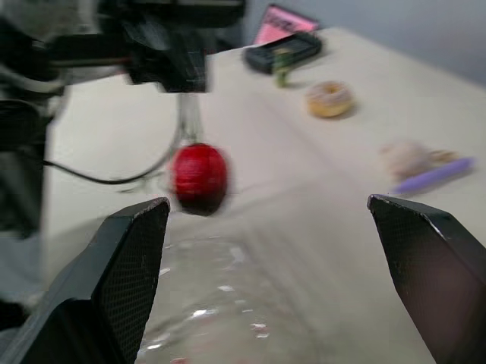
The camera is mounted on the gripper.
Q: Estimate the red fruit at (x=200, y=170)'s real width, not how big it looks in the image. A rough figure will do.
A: 2 centimetres.
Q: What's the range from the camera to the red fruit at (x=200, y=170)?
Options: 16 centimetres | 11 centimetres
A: 11 centimetres
